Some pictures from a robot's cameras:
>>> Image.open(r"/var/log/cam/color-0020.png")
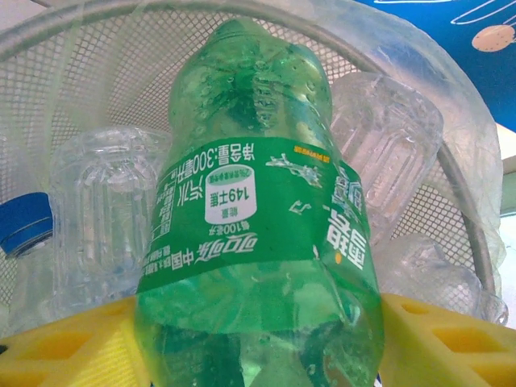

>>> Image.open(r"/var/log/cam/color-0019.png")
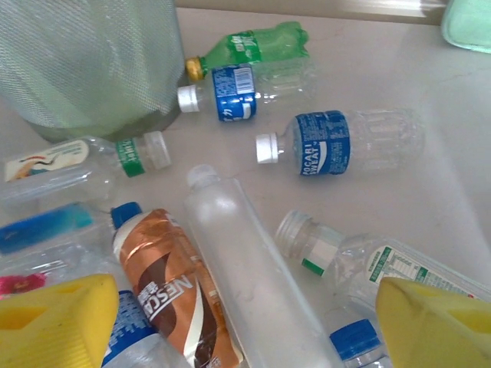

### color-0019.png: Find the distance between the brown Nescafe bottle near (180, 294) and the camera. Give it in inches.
8.5

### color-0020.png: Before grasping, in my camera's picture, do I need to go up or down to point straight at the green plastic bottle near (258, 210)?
up

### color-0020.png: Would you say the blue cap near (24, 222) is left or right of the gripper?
left

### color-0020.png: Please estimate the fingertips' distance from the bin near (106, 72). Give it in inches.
5.2

